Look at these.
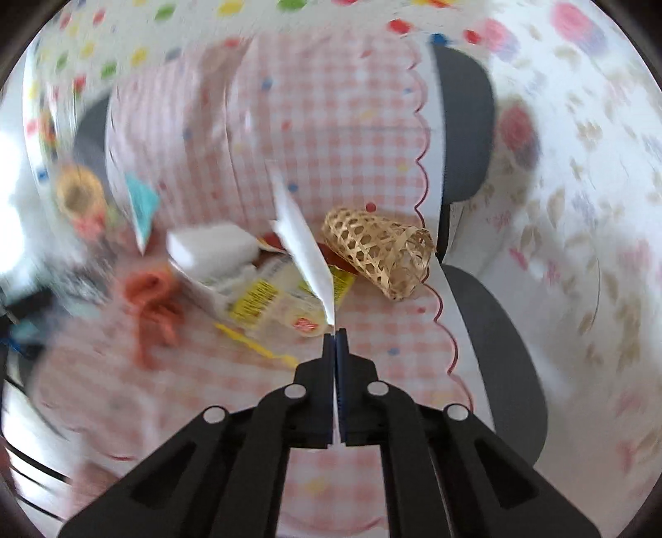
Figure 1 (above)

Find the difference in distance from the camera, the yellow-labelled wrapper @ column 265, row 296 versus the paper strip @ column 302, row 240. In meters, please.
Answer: 0.121 m
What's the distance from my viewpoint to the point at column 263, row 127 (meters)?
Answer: 0.296 m
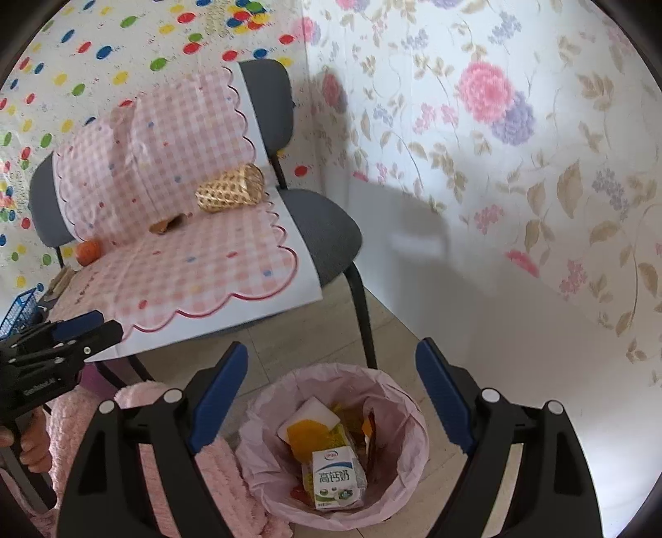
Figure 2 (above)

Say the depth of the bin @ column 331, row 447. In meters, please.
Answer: 0.368 m
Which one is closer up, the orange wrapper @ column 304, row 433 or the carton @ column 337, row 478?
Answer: the carton
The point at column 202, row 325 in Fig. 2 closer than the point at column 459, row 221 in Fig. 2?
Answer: yep
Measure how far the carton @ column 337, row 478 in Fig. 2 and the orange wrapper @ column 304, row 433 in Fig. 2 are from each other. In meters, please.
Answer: 0.109 m
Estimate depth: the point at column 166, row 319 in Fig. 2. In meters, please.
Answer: 0.264 m
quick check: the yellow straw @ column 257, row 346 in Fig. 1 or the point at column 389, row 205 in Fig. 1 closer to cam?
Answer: the yellow straw @ column 257, row 346 in Fig. 1
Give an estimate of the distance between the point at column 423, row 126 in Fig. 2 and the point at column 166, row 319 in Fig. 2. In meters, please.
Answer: 0.543 m
